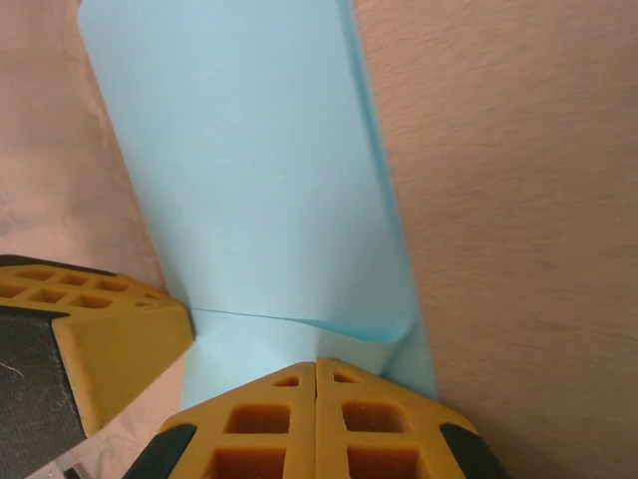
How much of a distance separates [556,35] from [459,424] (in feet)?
0.19

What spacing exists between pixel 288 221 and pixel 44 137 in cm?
17.2

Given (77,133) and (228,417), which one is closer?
(228,417)

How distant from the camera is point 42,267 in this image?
0.14 metres

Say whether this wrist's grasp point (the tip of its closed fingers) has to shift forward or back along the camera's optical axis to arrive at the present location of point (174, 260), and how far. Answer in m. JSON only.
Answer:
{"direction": "forward", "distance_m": 0.038}

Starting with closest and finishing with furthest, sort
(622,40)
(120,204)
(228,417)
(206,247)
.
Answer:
(622,40), (228,417), (206,247), (120,204)

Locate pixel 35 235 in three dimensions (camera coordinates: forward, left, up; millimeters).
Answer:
(264, 191, 1)

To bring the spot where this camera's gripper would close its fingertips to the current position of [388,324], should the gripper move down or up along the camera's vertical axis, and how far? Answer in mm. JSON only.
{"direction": "up", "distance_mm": 17}

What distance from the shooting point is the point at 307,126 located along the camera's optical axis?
77 millimetres

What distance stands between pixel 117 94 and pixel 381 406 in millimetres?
123

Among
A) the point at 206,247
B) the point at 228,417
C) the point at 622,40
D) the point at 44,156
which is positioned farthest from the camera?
the point at 44,156

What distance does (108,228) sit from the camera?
16.6cm

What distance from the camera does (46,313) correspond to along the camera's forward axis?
4.10 inches

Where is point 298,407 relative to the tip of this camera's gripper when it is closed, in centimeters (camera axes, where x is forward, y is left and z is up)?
(-2.4, 0.4, 0.4)

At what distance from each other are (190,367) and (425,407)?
104 mm

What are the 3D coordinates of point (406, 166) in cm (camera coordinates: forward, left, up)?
(6.5, -1.5, 1.2)

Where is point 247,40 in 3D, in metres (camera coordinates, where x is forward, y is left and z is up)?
(0.081, 0.014, 0.041)

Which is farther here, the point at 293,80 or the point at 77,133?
the point at 77,133

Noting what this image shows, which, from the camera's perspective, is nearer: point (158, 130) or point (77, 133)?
point (158, 130)

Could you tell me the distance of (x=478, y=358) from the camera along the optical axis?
65mm

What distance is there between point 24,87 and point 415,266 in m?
0.22

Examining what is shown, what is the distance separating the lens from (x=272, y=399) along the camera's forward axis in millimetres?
72

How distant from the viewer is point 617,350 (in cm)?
5.1

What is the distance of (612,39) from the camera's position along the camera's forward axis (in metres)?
0.04

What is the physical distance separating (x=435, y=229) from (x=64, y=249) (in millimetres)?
230

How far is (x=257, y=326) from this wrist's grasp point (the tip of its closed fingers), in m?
0.02

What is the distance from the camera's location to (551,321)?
5.6cm
